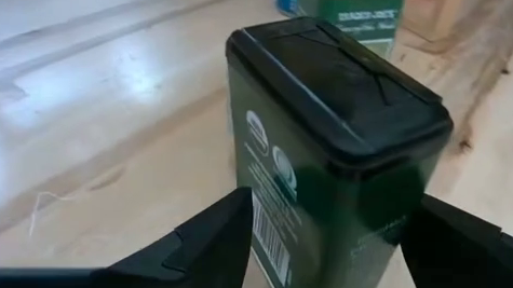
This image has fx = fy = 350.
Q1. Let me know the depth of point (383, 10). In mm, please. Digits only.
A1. 154

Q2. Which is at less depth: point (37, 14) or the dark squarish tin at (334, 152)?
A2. dark squarish tin at (334, 152)

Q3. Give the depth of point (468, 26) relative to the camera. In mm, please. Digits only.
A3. 304

